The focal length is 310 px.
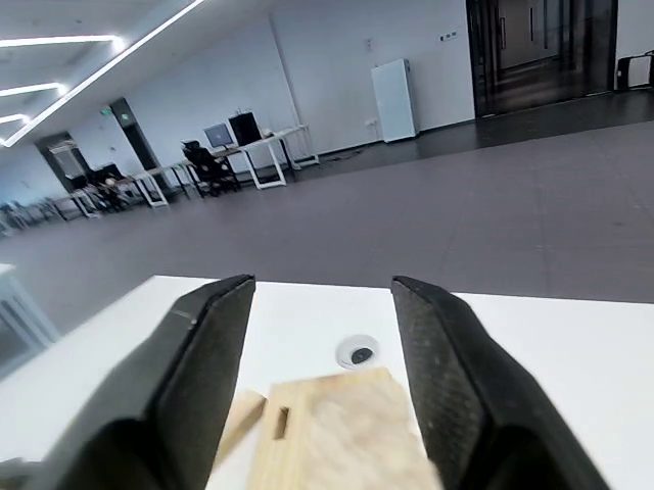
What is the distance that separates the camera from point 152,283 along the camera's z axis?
825 millimetres

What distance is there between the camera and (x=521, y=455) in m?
0.047

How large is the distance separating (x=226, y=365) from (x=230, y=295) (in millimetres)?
17

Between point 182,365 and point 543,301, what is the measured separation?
425 mm

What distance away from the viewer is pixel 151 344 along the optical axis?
62mm

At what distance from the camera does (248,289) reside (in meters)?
0.094

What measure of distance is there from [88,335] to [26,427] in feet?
0.795

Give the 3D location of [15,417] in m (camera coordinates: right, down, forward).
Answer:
(-0.490, 0.243, 0.478)

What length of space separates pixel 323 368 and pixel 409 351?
312 mm

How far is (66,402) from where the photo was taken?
1.569 ft

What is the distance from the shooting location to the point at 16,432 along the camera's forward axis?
17.54 inches

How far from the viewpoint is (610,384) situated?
0.879ft

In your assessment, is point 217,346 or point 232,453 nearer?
point 217,346

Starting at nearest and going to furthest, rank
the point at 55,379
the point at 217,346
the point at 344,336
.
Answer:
the point at 217,346, the point at 344,336, the point at 55,379

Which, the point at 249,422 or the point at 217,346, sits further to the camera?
the point at 249,422

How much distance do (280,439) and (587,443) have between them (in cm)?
23.7

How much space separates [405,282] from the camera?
0.088 meters

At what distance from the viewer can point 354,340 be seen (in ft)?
1.331

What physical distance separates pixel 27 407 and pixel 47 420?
0.274 feet

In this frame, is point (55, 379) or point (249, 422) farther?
point (55, 379)

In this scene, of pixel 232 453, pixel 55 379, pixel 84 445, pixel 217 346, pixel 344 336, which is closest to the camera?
pixel 84 445

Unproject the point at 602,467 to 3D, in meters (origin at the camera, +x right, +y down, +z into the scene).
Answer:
(0.201, 0.148, 0.220)

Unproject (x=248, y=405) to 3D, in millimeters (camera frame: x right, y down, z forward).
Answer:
(-85, 158, 343)
